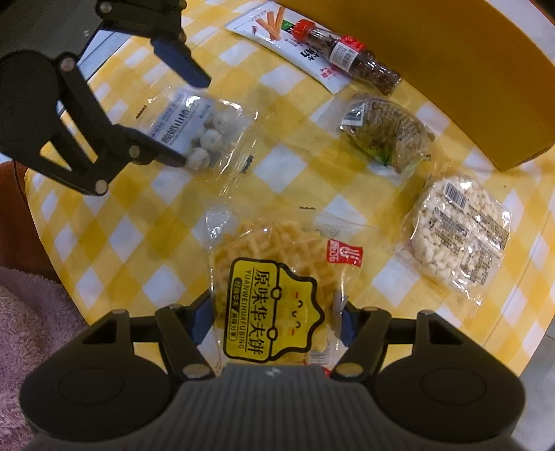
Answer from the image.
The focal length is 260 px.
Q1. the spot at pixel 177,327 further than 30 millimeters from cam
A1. yep

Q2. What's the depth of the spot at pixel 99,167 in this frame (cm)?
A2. 9.5

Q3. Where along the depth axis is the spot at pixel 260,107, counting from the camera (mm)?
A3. 181

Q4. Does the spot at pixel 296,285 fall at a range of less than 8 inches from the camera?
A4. yep

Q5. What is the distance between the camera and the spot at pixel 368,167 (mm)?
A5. 168

